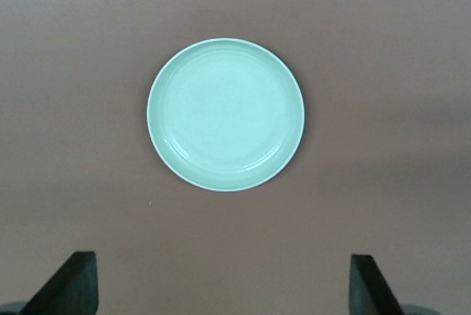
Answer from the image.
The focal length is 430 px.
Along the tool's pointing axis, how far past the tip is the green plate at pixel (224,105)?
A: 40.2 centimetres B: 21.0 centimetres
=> A
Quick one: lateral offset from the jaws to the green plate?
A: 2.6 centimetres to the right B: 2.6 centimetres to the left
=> B
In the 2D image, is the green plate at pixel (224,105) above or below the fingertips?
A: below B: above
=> B
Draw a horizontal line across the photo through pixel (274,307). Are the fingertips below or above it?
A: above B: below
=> A
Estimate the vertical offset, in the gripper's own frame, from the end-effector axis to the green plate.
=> 1.6 centimetres up.
